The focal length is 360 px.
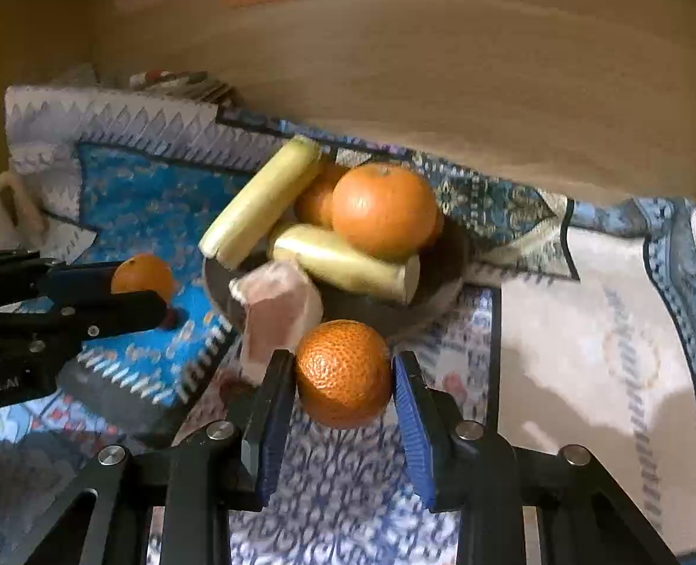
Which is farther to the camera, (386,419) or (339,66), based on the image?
(339,66)

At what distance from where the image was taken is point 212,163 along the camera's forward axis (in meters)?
0.314

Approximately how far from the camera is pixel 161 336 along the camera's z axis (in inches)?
9.25

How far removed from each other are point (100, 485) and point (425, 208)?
0.626 feet

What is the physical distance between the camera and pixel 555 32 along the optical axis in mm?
213

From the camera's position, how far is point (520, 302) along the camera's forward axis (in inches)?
9.46

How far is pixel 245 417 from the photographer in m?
0.087

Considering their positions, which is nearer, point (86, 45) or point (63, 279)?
point (63, 279)

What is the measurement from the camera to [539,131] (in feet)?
0.923

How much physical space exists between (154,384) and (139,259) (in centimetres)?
9.3

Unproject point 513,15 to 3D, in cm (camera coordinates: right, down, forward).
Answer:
(13.9, -22.1, 21.8)

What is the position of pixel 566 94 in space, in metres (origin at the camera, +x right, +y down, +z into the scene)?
(0.194, -0.165, 0.247)

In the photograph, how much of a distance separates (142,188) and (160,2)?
0.781 feet

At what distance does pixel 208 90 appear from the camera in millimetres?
335

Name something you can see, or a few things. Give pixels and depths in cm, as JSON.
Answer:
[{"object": "wooden back wall", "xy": [469, 73], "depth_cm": 27.1}, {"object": "dark plate", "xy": [440, 285], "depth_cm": 24.0}, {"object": "patterned cloth", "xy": [351, 544], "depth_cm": 13.5}, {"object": "dimpled mandarin", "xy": [344, 373], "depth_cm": 10.9}, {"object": "pinkish wedge", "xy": [281, 308], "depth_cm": 19.9}, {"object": "large orange", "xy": [384, 211], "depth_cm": 19.3}]

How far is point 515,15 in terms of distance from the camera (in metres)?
0.218

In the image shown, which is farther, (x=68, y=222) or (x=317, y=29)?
(x=68, y=222)

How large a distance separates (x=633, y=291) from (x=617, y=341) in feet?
0.244
